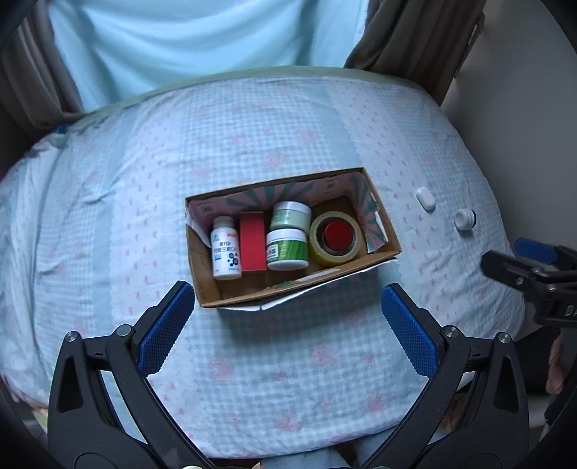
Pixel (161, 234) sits 388 mm from the camera.
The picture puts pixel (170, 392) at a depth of 272 mm.
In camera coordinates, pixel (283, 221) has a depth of 353 mm.
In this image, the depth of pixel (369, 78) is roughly 632 mm.
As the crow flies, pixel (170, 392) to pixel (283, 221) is 385 mm.
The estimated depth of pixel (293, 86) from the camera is 574 mm.
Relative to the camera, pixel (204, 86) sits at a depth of 555 mm.
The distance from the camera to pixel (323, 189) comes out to 390 mm.
